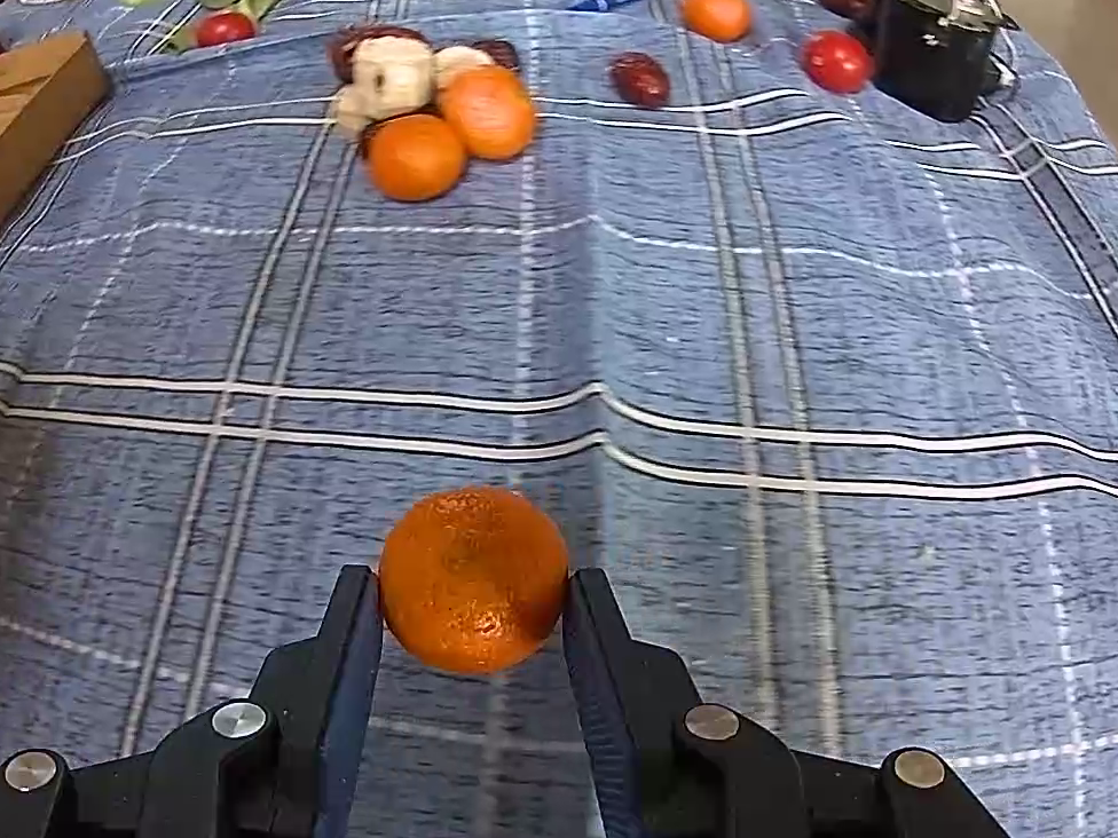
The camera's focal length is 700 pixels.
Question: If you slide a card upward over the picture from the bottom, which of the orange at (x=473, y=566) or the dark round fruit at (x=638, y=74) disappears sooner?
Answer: The orange.

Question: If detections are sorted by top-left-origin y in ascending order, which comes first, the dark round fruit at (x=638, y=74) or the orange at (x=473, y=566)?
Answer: The dark round fruit.

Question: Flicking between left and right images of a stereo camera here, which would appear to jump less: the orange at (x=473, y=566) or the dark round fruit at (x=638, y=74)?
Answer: The dark round fruit.

